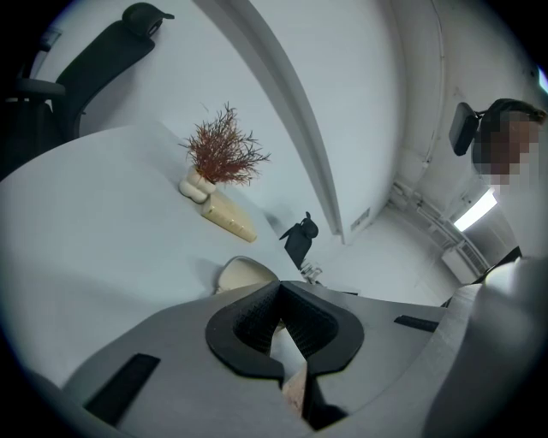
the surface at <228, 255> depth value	0.316 m.
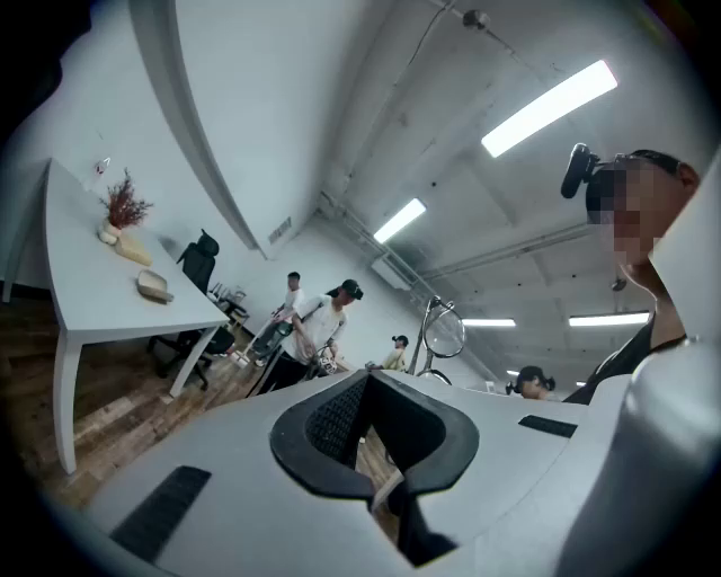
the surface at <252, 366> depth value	2.019 m.
